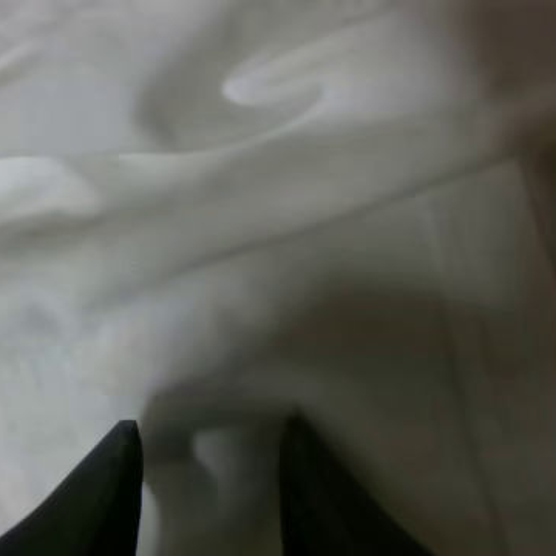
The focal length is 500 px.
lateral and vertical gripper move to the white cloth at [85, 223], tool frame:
left by 3 cm, up by 3 cm
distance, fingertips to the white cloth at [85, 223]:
6 cm
